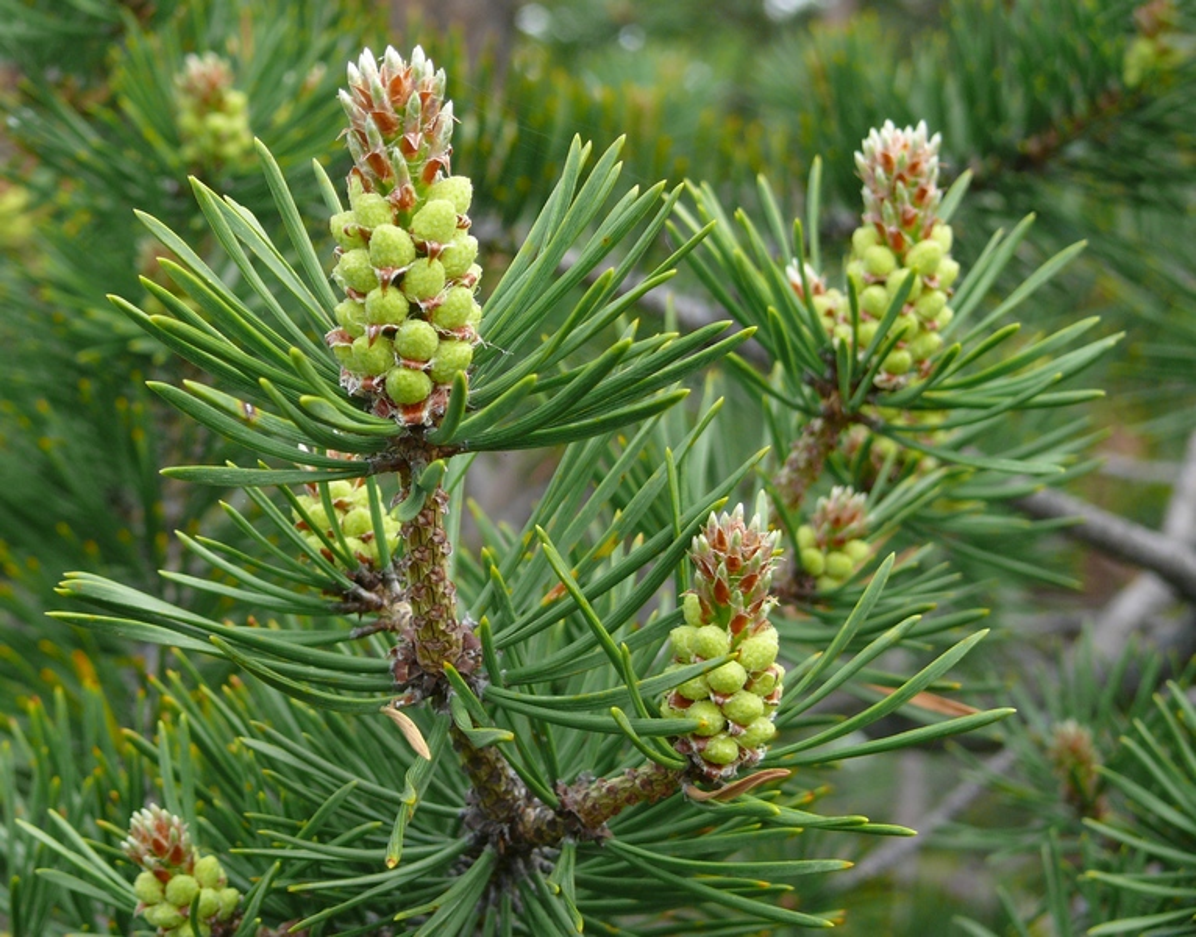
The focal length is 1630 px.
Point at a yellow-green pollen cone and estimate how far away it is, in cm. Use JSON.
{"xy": [403, 244], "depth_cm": 21.5}
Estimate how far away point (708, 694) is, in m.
0.23
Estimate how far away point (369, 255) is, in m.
0.22
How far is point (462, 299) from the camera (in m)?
0.22
